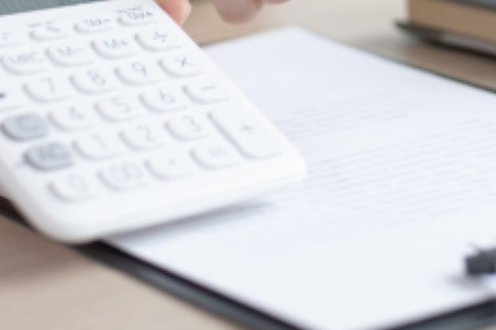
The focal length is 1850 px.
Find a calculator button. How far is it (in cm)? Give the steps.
Location: (246, 134)
Edge pixels: (211, 112), (279, 153)
Size in pixels = sqrt((279 - 211)^2 + (153 - 112)^2) = 79 px
Physical size: about 2.8 cm
Depth = focal length * physical size / size in pixels = 1850 * 2.8 / 79 = 65.6 cm
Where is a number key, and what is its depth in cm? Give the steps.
Location: (98, 145)
Edge pixels: (73, 144), (122, 148)
Size in pixels = sqrt((122 - 73)^2 + (148 - 144)^2) = 49 px
Physical size: about 1.7 cm
Depth = focal length * physical size / size in pixels = 1850 * 1.7 / 49 = 64.2 cm
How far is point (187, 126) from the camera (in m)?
0.644
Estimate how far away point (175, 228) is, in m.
0.623
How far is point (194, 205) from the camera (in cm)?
61.6
